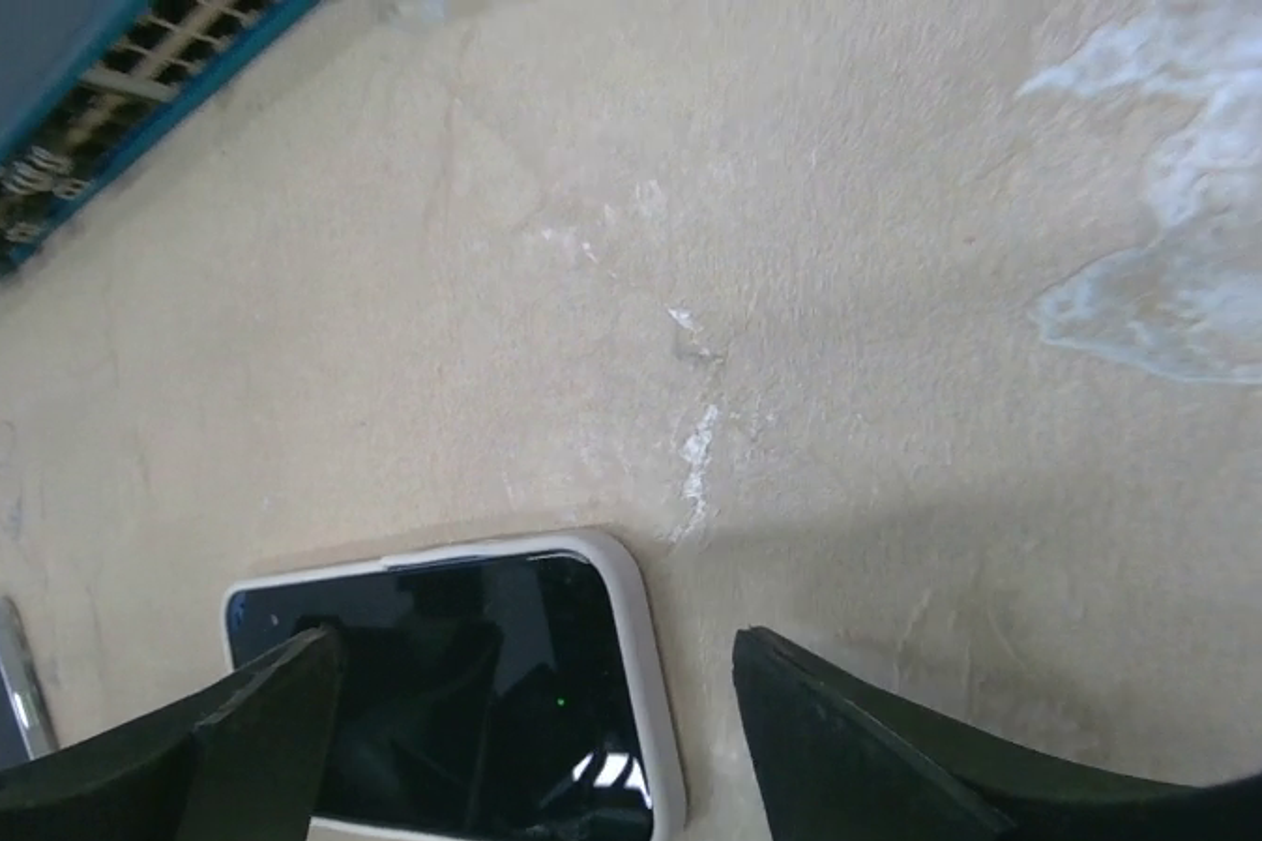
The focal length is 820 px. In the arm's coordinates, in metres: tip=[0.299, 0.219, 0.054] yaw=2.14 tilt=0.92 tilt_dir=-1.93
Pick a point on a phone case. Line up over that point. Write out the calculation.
Phone case: pixel (590, 544)
Where the gripper would land: (635, 567)
Offset right in the image ~ -0.009 m
Offset up in the image ~ 0.005 m
Image right, in the arm's axes = (cos(yaw), sin(yaw)) = (cos(2.14), sin(2.14)) = (-0.539, 0.842)
Image up, in the arm's axes = (-sin(yaw), cos(yaw)) = (-0.842, -0.539)
Move = offset right * image right + offset up * image up = -0.009 * (-0.539, 0.842) + 0.005 * (-0.842, -0.539) = (0.001, -0.010) m
New position = tip + move = (0.299, 0.219) + (0.001, -0.010) = (0.300, 0.209) m
Distance to move = sqrt(0.001**2 + (-0.010)**2) = 0.010 m
Lined up before the move (within 0.02 m)? 0.010 < 0.02, so yes
